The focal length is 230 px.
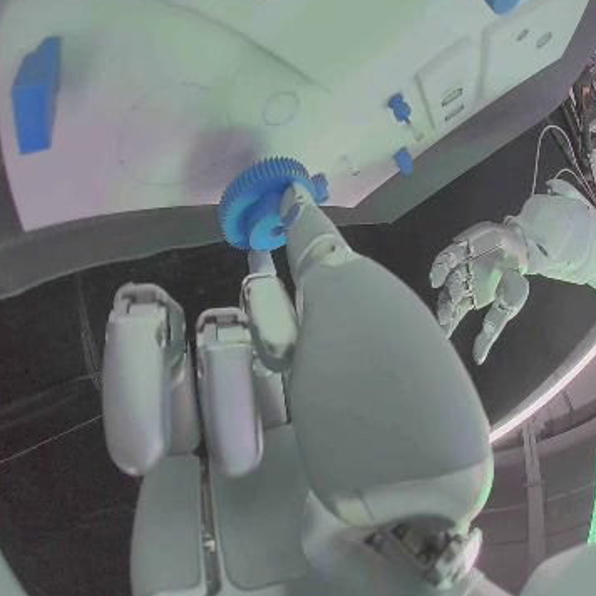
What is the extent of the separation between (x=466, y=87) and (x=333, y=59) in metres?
0.160

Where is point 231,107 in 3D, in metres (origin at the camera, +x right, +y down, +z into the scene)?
(-0.037, -0.080, 0.102)

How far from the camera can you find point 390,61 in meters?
0.106

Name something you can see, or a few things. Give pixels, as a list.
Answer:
- blue gear (263,201)

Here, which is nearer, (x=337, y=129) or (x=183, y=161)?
(x=183, y=161)

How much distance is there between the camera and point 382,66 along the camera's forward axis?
10.9 cm

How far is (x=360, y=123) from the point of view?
0.529ft

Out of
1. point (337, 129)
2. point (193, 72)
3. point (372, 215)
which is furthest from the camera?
point (372, 215)

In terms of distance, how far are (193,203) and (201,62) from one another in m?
0.099

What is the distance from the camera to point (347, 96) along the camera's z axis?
0.417 ft

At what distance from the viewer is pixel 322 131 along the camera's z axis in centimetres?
15.4

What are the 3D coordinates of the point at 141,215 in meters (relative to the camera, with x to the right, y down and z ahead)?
(-0.112, -0.045, 0.136)

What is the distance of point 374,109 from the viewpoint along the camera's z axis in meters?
0.150

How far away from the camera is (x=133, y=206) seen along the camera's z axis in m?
0.123

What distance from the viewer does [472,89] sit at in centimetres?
14.2

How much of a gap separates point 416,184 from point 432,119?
275 mm

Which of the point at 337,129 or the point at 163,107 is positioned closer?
the point at 163,107

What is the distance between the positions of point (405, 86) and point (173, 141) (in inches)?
6.61
